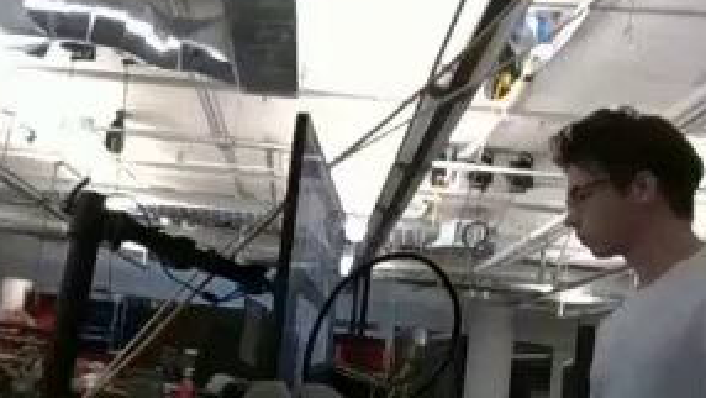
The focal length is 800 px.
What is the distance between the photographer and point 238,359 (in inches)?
50.91

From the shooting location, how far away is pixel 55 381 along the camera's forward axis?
111.4 cm

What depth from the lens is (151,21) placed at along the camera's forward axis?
370.2 cm

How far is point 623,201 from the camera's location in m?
1.199

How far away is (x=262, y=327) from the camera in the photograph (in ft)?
4.138

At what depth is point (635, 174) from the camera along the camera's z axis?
1.195m
